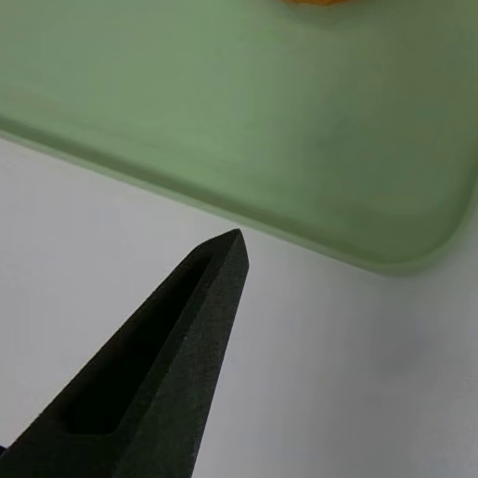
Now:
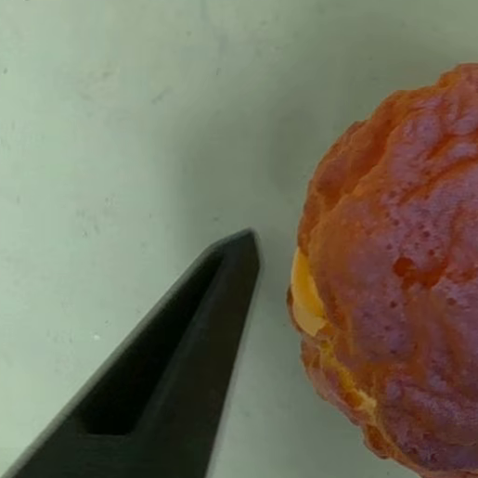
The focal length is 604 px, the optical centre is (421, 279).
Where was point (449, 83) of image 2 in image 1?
out of view
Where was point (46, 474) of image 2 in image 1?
on the gripper
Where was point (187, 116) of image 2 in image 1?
out of view
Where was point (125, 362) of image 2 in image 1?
on the gripper
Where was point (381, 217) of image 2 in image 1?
out of view
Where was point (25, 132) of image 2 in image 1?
out of view
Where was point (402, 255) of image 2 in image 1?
out of view
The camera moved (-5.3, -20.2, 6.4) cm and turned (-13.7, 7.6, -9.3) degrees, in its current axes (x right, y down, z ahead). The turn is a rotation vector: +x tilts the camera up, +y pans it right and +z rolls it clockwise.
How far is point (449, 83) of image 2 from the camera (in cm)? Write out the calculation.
In image 1: out of view, so can't triangulate
Depth by eye: about 8.1 cm
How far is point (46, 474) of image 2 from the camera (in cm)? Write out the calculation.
In image 1: it moves with the camera, so can't triangulate
Depth by eye: about 6.8 cm
